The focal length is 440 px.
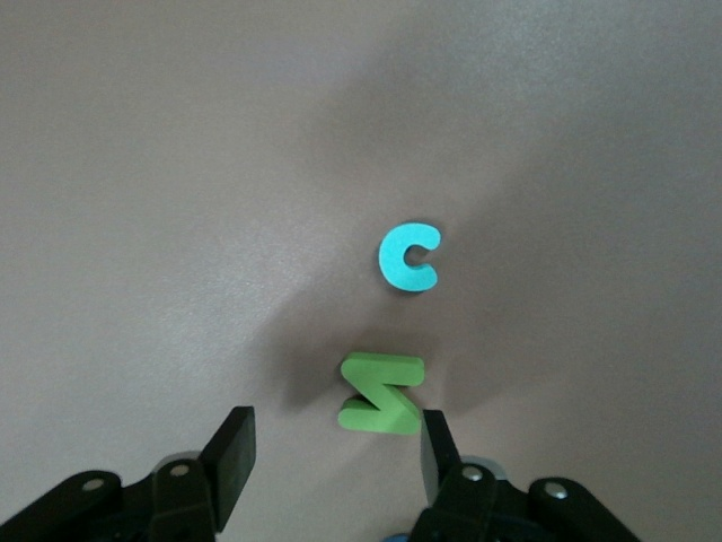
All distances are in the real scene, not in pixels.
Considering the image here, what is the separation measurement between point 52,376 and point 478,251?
184 mm

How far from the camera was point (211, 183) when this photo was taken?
0.549 feet

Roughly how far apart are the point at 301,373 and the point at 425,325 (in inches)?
2.11

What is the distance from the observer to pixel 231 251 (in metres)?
0.171

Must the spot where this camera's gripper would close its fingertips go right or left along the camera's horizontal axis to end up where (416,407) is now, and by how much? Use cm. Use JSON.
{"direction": "right", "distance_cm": 3.1}

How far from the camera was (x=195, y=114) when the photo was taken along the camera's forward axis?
163 millimetres

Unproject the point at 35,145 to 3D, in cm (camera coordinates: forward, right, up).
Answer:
(16.9, -12.8, 5.1)

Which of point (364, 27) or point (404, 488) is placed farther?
point (404, 488)

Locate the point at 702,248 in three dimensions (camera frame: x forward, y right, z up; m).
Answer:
(0.160, 0.125, 0.010)

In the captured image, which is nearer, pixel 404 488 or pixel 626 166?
pixel 626 166

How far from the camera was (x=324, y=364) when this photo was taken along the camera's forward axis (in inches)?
6.95

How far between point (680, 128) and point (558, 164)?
0.143ft

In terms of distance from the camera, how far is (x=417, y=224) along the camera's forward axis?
0.521 feet

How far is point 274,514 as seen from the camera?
0.188 m

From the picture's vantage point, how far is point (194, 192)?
168mm

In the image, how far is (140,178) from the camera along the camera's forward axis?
16.9cm

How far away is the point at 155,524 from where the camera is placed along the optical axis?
0.090 m

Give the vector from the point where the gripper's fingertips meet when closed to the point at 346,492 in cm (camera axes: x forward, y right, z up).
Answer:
(2.0, 0.3, -3.0)

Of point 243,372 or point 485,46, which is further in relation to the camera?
point 243,372

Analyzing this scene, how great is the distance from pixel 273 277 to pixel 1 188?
0.374 ft

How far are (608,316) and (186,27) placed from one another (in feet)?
0.627

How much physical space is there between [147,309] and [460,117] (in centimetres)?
14.4

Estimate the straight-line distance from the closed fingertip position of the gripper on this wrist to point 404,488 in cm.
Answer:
4.2

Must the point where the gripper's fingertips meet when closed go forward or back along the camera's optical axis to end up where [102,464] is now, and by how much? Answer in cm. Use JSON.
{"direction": "forward", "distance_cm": 2.5}

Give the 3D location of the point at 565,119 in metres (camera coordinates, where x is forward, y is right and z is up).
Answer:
(0.156, 0.072, 0.056)
